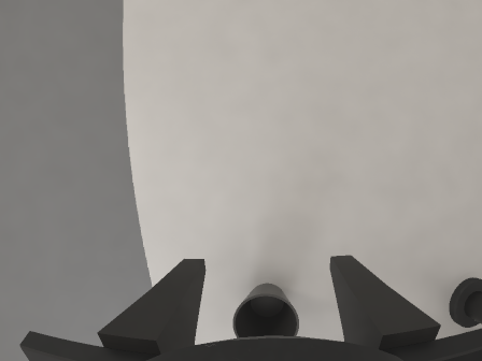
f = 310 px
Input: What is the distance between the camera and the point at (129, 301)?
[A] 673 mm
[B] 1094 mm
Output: [B] 1094 mm
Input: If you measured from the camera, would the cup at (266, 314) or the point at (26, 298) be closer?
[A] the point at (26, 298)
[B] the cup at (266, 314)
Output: [B] the cup at (266, 314)
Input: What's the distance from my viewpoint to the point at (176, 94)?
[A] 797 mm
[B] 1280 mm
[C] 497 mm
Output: [C] 497 mm
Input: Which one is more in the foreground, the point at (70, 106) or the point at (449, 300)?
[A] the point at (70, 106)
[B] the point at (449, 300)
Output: [B] the point at (449, 300)
